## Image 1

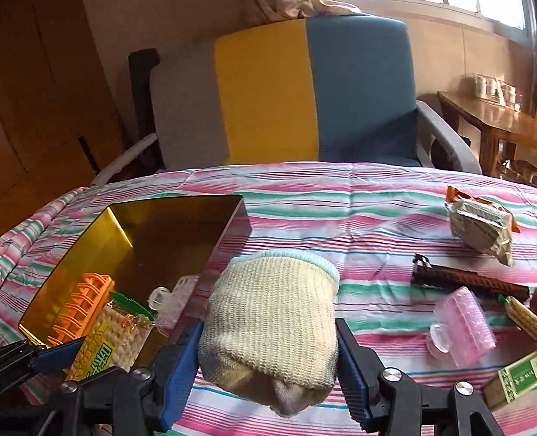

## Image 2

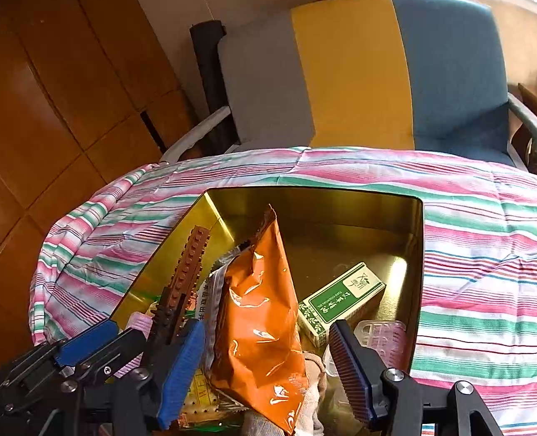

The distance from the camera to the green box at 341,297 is 0.181 meters.
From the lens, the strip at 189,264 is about 0.207 meters away.
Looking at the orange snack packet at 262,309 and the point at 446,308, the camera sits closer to the orange snack packet at 262,309.
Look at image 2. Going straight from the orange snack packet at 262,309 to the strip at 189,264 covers 0.106 meters.
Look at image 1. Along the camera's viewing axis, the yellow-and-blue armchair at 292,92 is 0.882 meters out.
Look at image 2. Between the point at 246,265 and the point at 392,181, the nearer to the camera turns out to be the point at 246,265.
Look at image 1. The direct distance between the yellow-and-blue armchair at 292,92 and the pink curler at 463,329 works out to 0.915 meters.
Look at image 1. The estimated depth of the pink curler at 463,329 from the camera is 0.156 meters.
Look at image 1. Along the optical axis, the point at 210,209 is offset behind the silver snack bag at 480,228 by 0.127 meters.
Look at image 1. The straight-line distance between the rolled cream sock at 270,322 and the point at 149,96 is 1.344 meters.
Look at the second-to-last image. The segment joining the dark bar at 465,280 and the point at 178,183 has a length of 0.517 meters.
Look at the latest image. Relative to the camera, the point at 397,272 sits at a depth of 0.221 meters.
